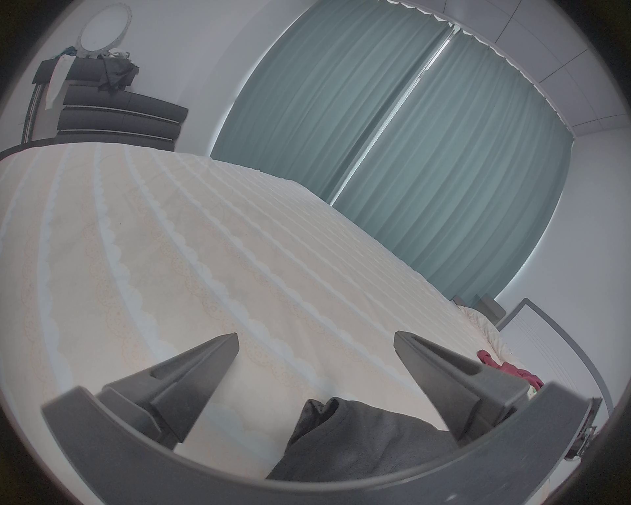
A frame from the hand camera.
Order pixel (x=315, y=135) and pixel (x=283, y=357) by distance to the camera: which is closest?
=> Pixel (x=283, y=357)
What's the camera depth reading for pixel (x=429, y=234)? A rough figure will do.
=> About 1.2 m
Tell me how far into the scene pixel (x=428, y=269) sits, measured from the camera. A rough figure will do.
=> About 1.3 m
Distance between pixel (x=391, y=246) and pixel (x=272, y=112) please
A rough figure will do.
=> About 1.7 m
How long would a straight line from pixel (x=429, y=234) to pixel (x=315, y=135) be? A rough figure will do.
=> About 1.3 m
